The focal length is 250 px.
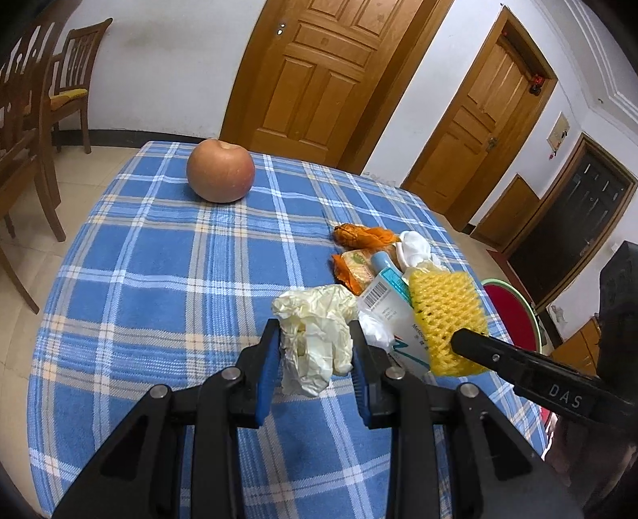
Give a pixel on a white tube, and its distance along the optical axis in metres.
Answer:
(388,299), 0.185 metres

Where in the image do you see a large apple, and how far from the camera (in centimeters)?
(221, 171), 21.8 centimeters

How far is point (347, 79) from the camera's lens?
4.424ft

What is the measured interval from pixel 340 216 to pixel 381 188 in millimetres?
180

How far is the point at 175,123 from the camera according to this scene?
1168 mm

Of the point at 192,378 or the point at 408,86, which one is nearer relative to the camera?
the point at 192,378

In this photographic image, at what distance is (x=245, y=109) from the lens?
4.610 ft

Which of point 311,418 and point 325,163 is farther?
point 325,163

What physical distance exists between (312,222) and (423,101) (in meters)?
1.587

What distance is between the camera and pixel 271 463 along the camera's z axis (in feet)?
0.354

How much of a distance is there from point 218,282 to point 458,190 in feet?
8.427

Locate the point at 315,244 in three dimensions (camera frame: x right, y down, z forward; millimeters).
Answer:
(-3, -16, 264)

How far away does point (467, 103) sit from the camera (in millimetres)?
1471

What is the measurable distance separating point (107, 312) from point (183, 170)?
211mm

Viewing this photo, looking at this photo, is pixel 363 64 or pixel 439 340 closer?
pixel 439 340

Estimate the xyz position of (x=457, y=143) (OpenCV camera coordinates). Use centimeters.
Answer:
(121.4, -102.1, 176.1)

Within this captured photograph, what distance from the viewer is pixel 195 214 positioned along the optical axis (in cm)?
22.7

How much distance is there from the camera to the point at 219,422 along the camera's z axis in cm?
5.4

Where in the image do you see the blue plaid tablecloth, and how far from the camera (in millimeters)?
(166, 279), 167 millimeters

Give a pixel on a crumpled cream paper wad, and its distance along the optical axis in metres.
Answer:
(316, 331), 0.095 metres

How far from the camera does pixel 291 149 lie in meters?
1.687
